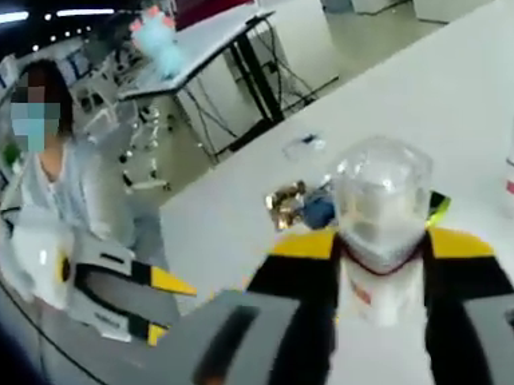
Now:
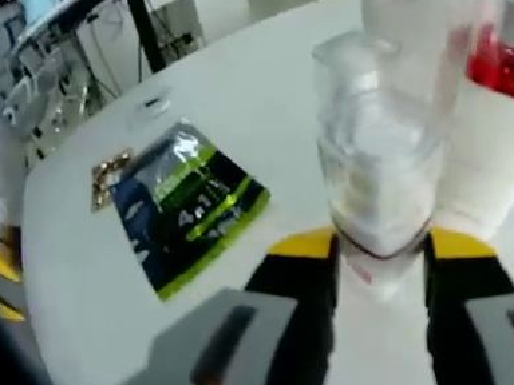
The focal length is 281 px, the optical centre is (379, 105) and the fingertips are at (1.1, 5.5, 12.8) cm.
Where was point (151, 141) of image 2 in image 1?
[326, 171]
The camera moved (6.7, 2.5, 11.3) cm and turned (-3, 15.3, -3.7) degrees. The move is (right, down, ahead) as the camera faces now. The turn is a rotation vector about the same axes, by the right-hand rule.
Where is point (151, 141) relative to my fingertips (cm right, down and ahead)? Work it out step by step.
Match in image 1: (326, 171)
Lens distortion: too large to triangulate
Depth: about 22.1 cm
Right of the camera: about -23.8 cm
Down from the camera: about 3.7 cm
From the fingertips = (right, down, depth) - fingertips = (-23.8, 3.7, 22.1) - (1.1, 5.5, 12.8) = (-24.9, -1.8, 9.3) cm
Between the fingers? no
